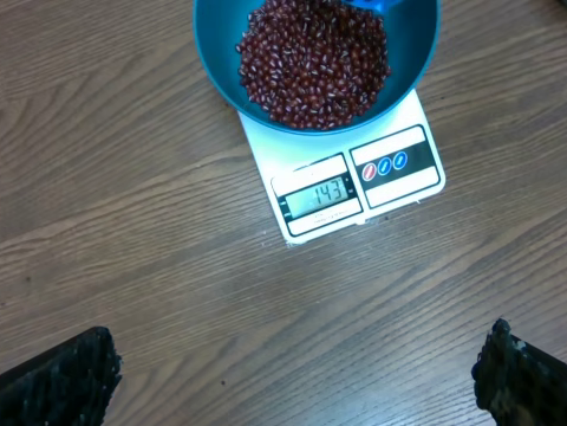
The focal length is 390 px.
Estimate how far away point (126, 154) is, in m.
0.361
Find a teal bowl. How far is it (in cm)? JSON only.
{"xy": [215, 39], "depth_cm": 28.7}
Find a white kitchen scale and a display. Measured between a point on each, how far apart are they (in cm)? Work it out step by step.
White kitchen scale: pixel (344, 176), depth ≈ 33.7 cm
Display: pixel (320, 195), depth ≈ 33.8 cm
Gap across the image ≈ 2.6 cm
Depth gap = 33.8 - 33.7 = 0.1 cm
Total distance = √(gap across the image² + depth gap²) = √(2.6² + 0.1²) = 2.6 cm
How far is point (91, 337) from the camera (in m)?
0.086
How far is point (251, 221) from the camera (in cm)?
35.6
